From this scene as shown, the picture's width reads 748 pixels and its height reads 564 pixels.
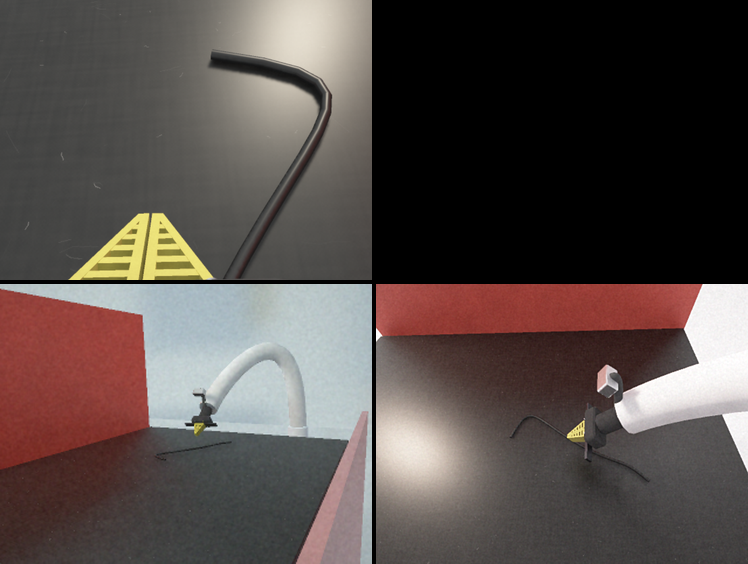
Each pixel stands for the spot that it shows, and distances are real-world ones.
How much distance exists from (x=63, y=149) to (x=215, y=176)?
0.092 metres

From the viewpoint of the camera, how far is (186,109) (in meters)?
0.256

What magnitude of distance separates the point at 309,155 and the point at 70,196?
134 millimetres

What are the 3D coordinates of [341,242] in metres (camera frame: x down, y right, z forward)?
(0.051, 0.078, 0.204)

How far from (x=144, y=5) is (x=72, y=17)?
0.185 ft

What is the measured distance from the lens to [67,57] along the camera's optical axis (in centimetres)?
28.8

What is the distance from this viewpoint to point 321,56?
27.9 cm

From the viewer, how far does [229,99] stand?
26.0 centimetres

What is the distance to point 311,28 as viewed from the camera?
0.969ft

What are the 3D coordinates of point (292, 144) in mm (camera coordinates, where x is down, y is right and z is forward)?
(3, 62, 239)

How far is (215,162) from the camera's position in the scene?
23.4 cm

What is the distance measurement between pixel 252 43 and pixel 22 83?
161 millimetres

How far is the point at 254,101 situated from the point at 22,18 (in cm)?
19.3

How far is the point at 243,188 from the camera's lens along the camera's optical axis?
8.80 inches

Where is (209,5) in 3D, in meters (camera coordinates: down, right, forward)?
(-0.103, 0.018, 0.314)

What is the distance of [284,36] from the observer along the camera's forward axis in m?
0.291

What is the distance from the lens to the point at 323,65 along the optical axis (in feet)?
0.899

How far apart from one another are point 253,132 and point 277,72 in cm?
5.2
